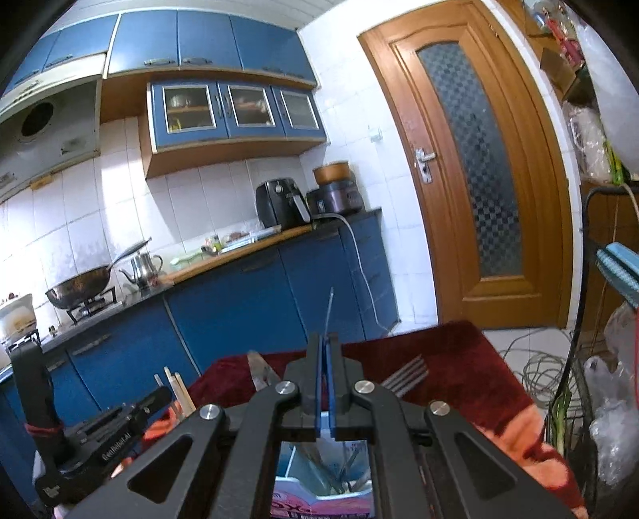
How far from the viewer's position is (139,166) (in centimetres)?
90.4

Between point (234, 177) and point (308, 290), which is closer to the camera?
point (308, 290)

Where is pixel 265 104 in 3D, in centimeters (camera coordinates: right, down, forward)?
(-30.3, -96.0, 109.0)

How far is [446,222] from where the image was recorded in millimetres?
1107

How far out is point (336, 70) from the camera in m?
1.17

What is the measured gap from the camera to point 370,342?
0.44 meters

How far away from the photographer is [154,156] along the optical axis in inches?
29.67

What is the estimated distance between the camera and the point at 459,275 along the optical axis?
1.16 meters

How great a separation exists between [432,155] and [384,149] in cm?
32.8

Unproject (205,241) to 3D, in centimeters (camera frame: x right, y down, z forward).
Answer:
(-60.9, -18.9, 118.5)

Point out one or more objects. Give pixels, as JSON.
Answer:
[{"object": "carton", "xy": [320, 503]}]

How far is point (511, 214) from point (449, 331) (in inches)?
37.43

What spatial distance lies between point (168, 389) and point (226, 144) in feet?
3.73

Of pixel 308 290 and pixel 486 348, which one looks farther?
pixel 308 290

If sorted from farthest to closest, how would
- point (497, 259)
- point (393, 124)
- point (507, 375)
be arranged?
point (393, 124)
point (497, 259)
point (507, 375)

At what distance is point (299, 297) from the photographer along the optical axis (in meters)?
1.00

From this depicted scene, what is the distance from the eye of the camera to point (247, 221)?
1365mm

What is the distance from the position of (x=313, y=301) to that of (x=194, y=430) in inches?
39.40
